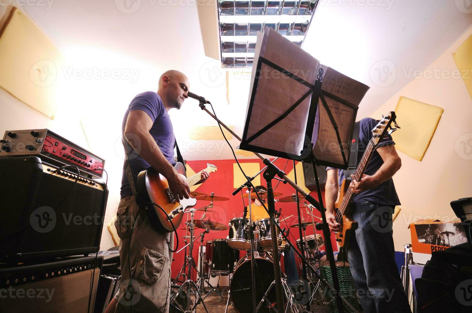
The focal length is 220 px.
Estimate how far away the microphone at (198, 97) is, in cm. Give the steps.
Opposite edges: (187, 93), (210, 103)
Real size parallel to the image plane ≈ 18.6 cm
Size in pixels = sqrt((210 - 187)^2 + (103 - 93)^2) = 25 px
Distance from the camera = focal length * real size / size in pixels = 220 * 18.6 / 25 = 163.7 cm
